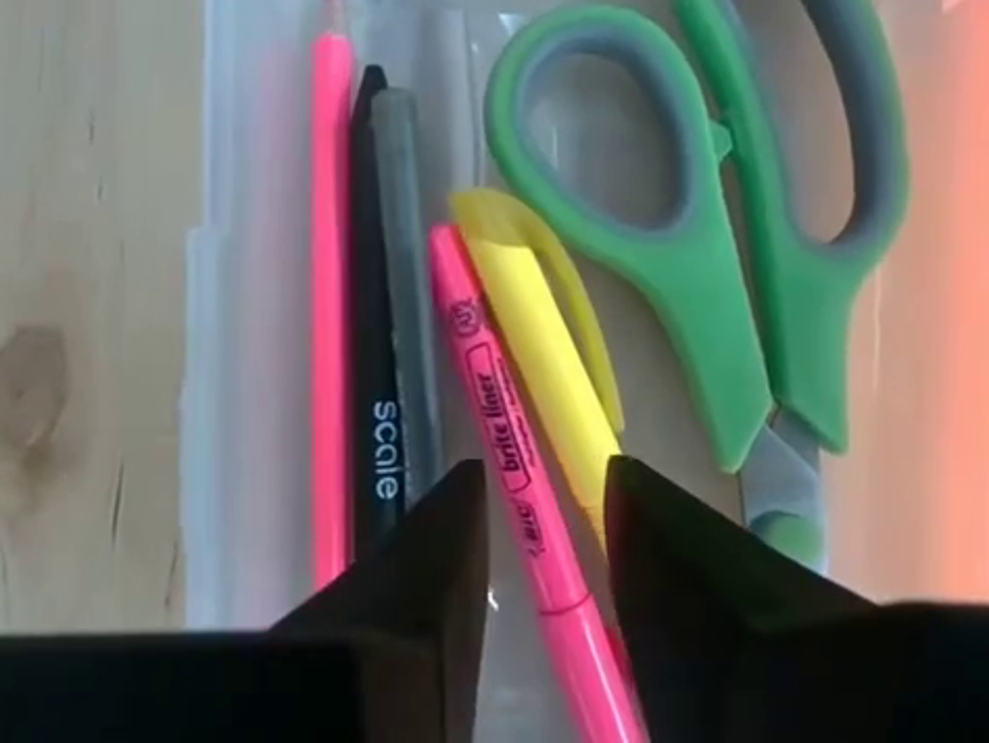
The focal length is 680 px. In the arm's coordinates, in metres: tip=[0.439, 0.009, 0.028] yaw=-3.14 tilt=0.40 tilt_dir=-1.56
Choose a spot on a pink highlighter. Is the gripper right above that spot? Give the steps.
Pink highlighter: pixel (508, 472)
Spot straight below the gripper: (537, 473)
Error right in the picture: about -0.005 m
Error up in the picture: about 0.000 m
Picture right, in the arm's axes = (cos(yaw), sin(yaw)) = (cos(-3.14), sin(-3.14)) = (-1.000, -0.002)
Picture up, in the arm's axes = (-sin(yaw), cos(yaw)) = (0.002, -1.000)
Move = error right * picture right + error up * picture up = -0.005 * (-1.000, -0.002) + 0.000 * (0.002, -1.000) = (0.005, 0.000) m
Target = tip + move = (0.439, 0.009) + (0.005, 0.000) = (0.444, 0.009) m
Distance to move = sqrt(0.005^2 + 0.000^2) = 0.005 m
Lined up (within 0.02 m)? 0.005 < 0.02, so yes
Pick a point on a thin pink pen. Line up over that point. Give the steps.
Thin pink pen: pixel (332, 305)
Spot straight below the gripper: (537, 473)
Error right in the picture: about -0.039 m
Error up in the picture: about 0.031 m
Picture right, in the arm's axes = (cos(yaw), sin(yaw)) = (cos(-3.14), sin(-3.14)) = (-1.000, -0.002)
Picture up, in the arm's axes = (-sin(yaw), cos(yaw)) = (0.002, -1.000)
Move = error right * picture right + error up * picture up = -0.039 * (-1.000, -0.002) + 0.031 * (0.002, -1.000) = (0.039, -0.031) m
Target = tip + move = (0.439, 0.009) + (0.039, -0.031) = (0.478, -0.022) m
Distance to move = sqrt(0.039^2 + (-0.031)^2) = 0.050 m
Lined up before moving (within 0.02 m)? 0.050 >= 0.02, so no
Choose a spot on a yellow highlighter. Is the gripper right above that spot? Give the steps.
Yellow highlighter: pixel (553, 349)
Spot straight below the gripper: (537, 473)
Error right in the picture: about 0.003 m
Error up in the picture: about 0.023 m
Picture right, in the arm's axes = (cos(yaw), sin(yaw)) = (cos(-3.14), sin(-3.14)) = (-1.000, -0.002)
Picture up, in the arm's axes = (-sin(yaw), cos(yaw)) = (0.002, -1.000)
Move = error right * picture right + error up * picture up = 0.003 * (-1.000, -0.002) + 0.023 * (0.002, -1.000) = (-0.003, -0.023) m
Target = tip + move = (0.439, 0.009) + (-0.003, -0.023) = (0.436, -0.014) m
Distance to move = sqrt((-0.003)^2 + (-0.023)^2) = 0.023 m
Lined up (within 0.02 m)? 0.023 >= 0.02, so no
